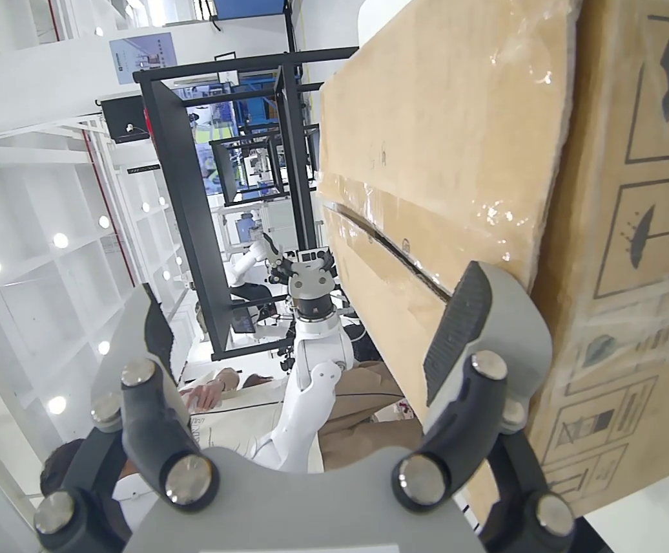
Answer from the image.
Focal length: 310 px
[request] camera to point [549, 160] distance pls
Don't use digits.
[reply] Seven centimetres.
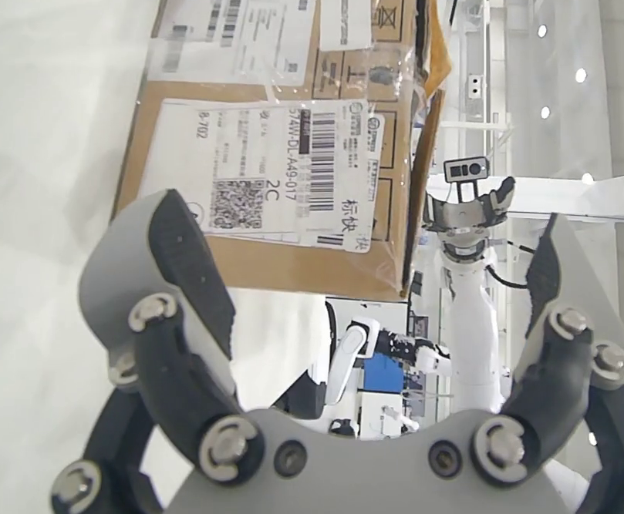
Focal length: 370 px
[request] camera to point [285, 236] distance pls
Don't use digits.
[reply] Nineteen centimetres.
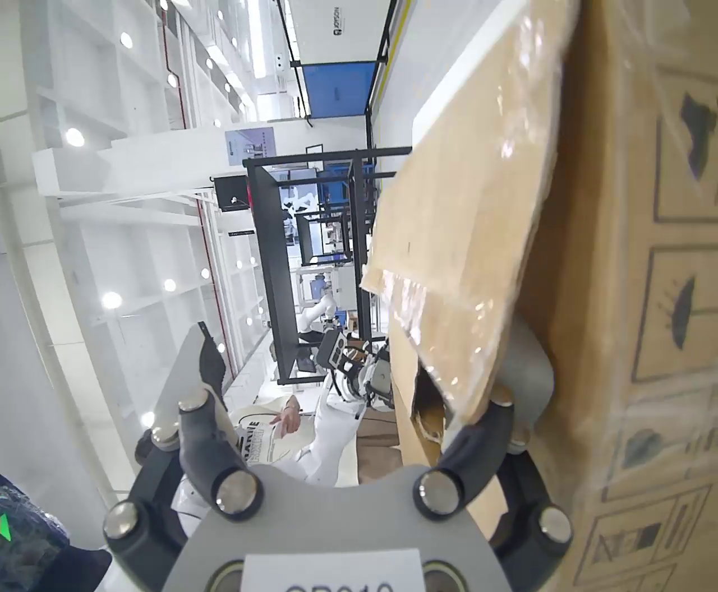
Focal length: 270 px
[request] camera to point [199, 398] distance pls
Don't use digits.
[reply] Eight centimetres.
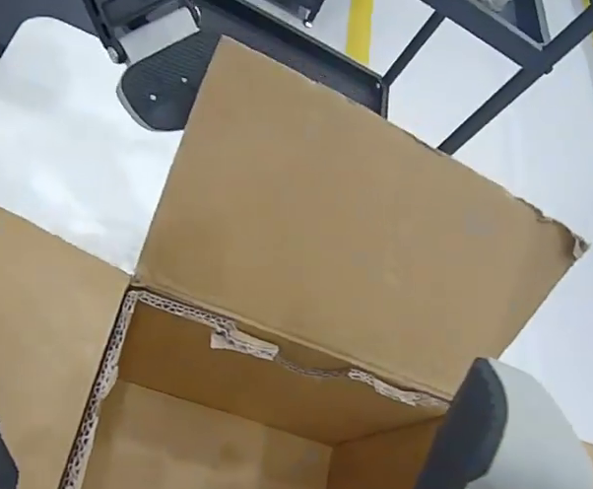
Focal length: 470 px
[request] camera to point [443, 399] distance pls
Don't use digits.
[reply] Thirty-one centimetres.
